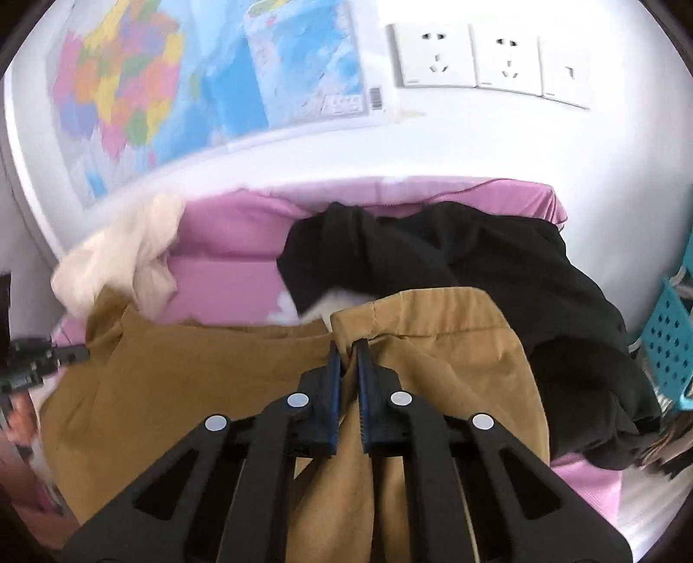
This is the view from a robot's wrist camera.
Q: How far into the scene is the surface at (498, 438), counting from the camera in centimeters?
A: 5
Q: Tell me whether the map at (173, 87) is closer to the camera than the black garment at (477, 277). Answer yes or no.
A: no
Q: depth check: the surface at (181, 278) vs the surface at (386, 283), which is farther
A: surface at (181, 278)
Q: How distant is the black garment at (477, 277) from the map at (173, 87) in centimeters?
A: 51
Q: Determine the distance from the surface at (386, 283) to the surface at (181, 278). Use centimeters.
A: 32
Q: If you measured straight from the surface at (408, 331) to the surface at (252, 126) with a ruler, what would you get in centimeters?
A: 36
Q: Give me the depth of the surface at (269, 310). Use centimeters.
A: 28
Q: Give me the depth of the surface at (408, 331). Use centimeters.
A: 13
